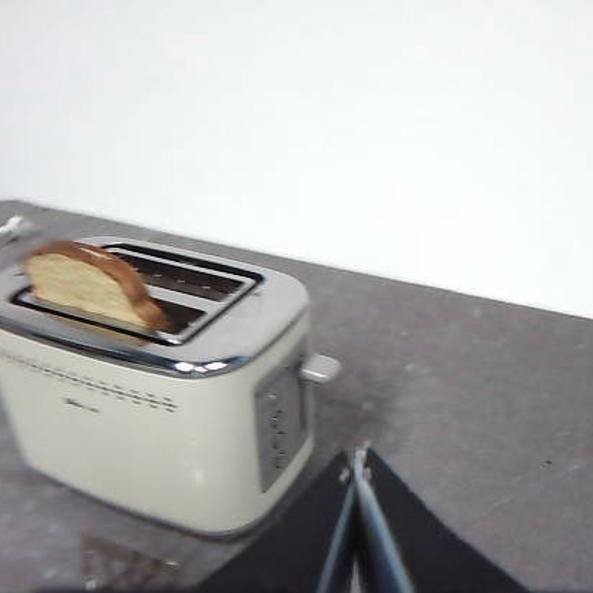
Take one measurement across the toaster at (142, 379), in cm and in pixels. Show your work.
Physical size ≈ 21.5 cm
Edges: (105, 500), (182, 250)
Apparent size = sqrt((182 - 105)^2 + (500 - 250)^2) = 262 px
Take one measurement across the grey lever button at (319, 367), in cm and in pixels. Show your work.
Physical size ≈ 2.8 cm
Edges: (302, 364), (337, 372)
Apparent size = sqrt((337 - 302)^2 + (372 - 364)^2) = 36 px
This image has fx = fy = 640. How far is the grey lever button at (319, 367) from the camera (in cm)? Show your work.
Distance from the camera = focal length * physical size / apparent size = 640 * 2.8 / 36 = 49.8 cm
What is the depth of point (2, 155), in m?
1.088
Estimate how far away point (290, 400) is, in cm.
50.5
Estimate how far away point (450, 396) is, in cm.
68.4
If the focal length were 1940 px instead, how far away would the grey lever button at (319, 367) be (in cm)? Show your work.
Distance from the camera = focal length * physical size / apparent size = 1940 * 2.8 / 36 = 150.9 cm
